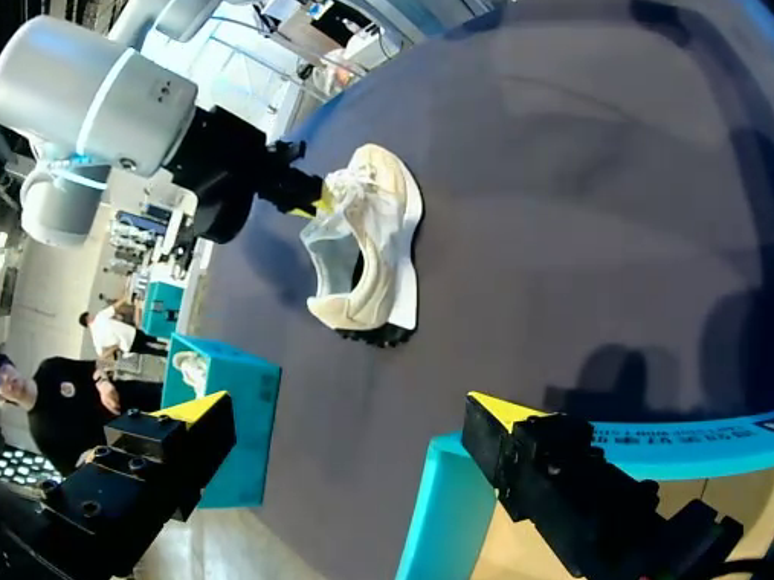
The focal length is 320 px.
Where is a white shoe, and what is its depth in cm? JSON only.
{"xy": [374, 219], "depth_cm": 37.2}
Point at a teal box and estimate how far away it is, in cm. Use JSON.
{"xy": [164, 298], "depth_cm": 145.2}
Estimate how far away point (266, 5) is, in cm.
217.8
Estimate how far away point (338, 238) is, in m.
0.408
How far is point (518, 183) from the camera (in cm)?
31.8
